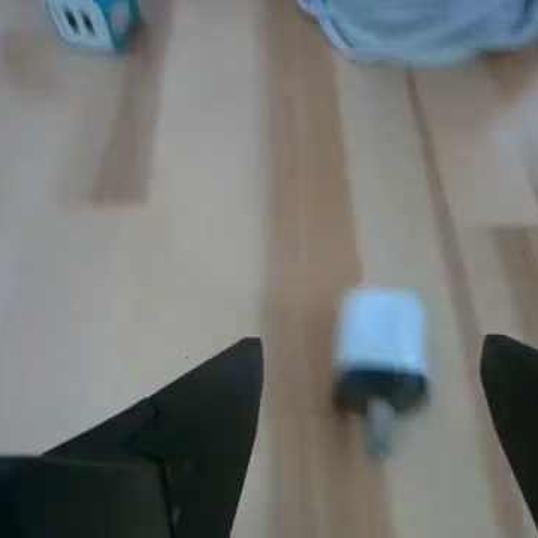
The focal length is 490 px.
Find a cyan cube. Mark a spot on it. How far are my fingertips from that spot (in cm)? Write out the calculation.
Where the fingertips would meet: pixel (379, 358), depth: about 11.0 cm
Cyan cube: pixel (97, 23), depth: about 24.4 cm
Ahead = object depth - fingertip depth = 24.4 - 11.0 = 13.4 cm
Right of the fingertips: about -13.1 cm
Down from the fingertips: about -14.7 cm
Straight-line distance = sqrt(ahead^2 + right^2 + down^2) = sqrt(13.4^2 + (-13.1)^2 + (-14.7)^2) = 23.8 cm
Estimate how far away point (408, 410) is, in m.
0.172
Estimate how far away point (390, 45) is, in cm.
26.8
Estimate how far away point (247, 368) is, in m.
0.089
